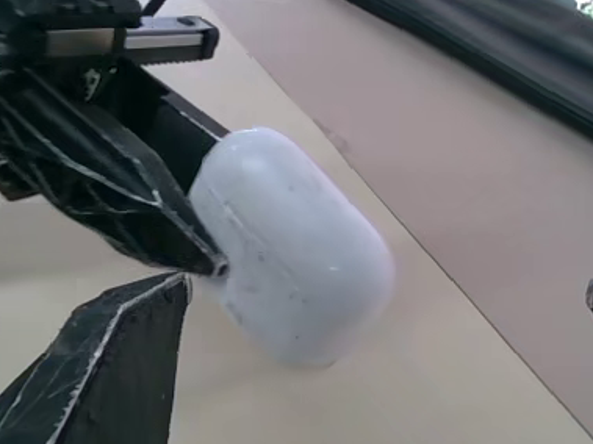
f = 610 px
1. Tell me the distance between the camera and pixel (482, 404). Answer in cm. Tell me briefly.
The camera's distance to pixel (482, 404) comes out to 26.0 cm.
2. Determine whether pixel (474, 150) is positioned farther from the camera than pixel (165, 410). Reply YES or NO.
YES
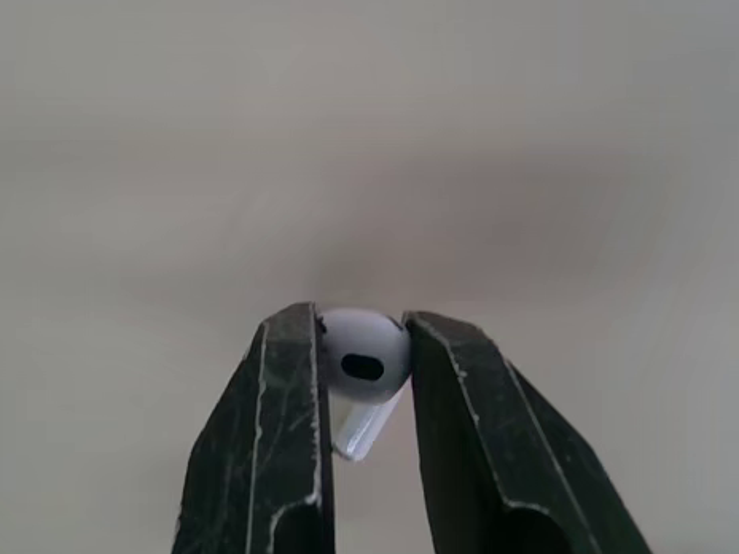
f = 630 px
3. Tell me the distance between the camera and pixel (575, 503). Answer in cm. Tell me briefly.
The camera's distance to pixel (575, 503) comes out to 6.2 cm.
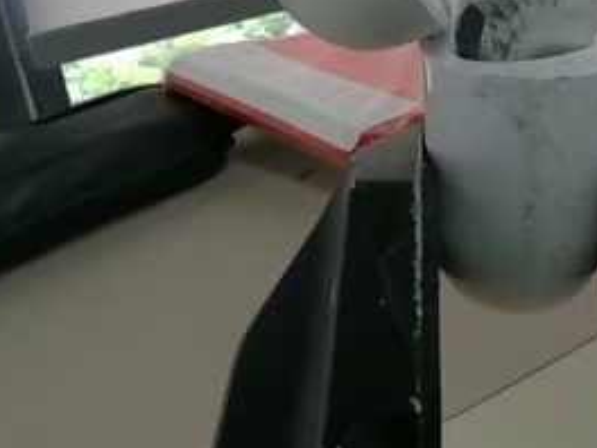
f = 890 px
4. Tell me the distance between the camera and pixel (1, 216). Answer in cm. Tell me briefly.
The camera's distance to pixel (1, 216) comes out to 42.3 cm.
